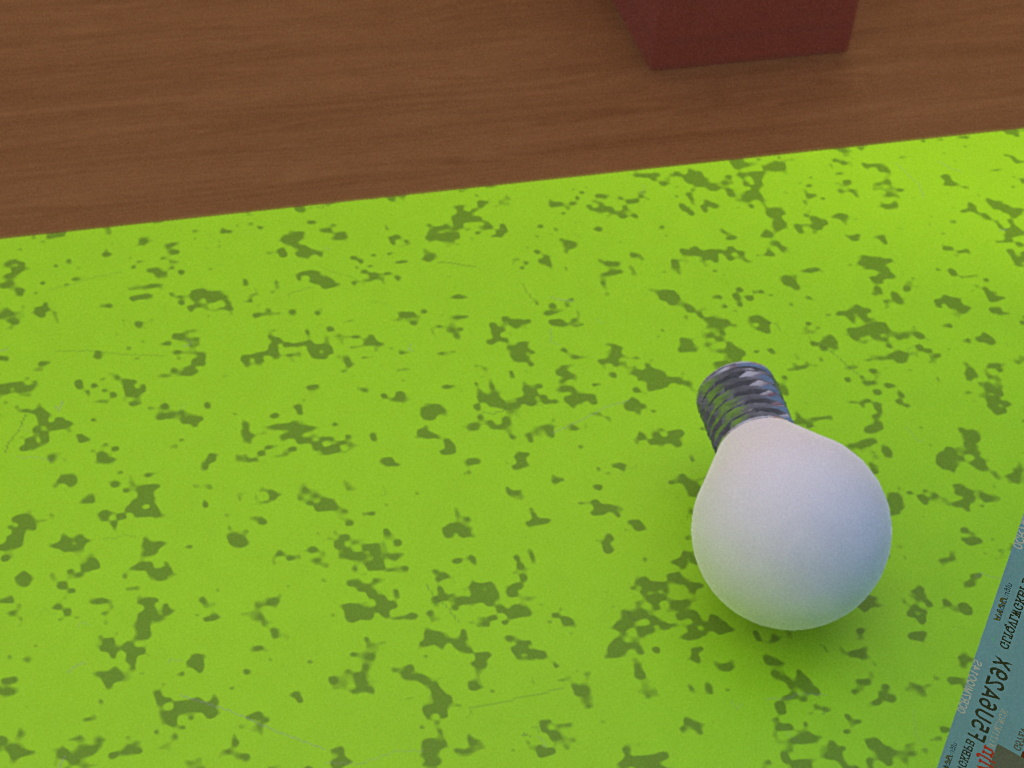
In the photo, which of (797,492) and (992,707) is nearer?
(992,707)

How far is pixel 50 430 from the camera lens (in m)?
0.684

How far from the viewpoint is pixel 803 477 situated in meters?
0.614

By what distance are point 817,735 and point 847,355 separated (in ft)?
0.534

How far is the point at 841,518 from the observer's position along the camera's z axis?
2.007ft

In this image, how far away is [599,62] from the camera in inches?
91.25

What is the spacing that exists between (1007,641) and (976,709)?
0.023m

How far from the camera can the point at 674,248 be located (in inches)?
30.44

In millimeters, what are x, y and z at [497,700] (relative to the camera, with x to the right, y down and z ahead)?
(-4, 88, 620)

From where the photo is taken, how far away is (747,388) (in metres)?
0.665

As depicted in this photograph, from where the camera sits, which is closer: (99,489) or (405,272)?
(99,489)

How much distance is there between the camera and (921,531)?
682mm

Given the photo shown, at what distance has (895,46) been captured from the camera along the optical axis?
238.4cm

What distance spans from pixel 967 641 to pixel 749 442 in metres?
0.090

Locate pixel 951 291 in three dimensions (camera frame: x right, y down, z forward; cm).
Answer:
(15.2, -3.2, 76.8)

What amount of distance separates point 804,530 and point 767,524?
0.010 m

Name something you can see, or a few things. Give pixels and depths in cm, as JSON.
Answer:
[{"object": "bulb", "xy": [783, 509], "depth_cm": 61.1}]

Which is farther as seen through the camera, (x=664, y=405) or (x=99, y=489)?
(x=664, y=405)
